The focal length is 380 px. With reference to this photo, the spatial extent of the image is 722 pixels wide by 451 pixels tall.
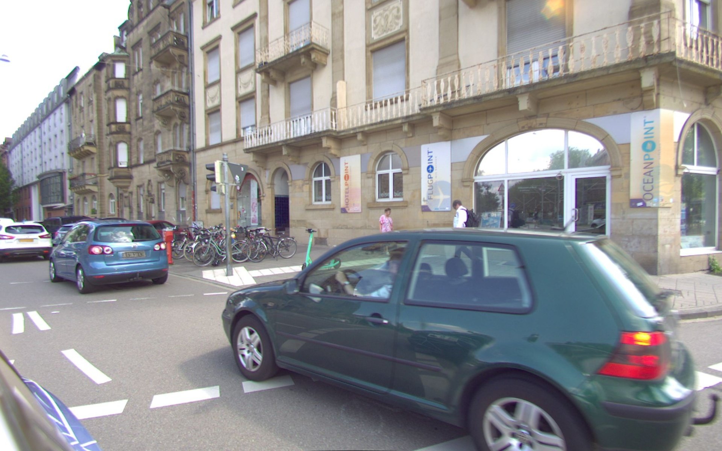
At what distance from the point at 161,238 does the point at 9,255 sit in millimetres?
10533

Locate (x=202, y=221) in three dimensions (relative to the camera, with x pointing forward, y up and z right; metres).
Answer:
(23.18, 0.17, -9.41)

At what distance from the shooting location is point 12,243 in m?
14.2

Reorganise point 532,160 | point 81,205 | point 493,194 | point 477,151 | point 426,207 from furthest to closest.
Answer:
point 81,205 → point 493,194 → point 426,207 → point 477,151 → point 532,160

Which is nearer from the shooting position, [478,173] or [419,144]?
[478,173]

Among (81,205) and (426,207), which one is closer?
(426,207)

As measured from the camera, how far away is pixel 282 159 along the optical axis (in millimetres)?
17799

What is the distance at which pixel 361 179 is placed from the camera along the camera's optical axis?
1454 centimetres

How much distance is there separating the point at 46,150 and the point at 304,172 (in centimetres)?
5840

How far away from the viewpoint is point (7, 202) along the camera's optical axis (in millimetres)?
61017

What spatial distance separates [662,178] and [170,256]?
445 inches

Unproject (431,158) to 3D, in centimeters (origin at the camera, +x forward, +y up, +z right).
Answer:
(1253, 214, 252)

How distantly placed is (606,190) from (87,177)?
148ft

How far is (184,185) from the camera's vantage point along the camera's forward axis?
79.6 feet

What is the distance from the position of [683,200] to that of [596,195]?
177 cm

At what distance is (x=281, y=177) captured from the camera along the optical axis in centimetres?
1895

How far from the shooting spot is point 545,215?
1523 cm

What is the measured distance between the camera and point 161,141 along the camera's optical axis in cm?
2780

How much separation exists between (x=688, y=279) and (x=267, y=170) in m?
18.1

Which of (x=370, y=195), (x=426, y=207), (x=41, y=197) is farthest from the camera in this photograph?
(x=41, y=197)

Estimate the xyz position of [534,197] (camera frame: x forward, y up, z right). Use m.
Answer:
(15.64, 1.09, 7.48)

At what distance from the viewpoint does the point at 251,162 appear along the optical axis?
18.3 metres

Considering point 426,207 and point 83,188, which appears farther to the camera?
point 83,188
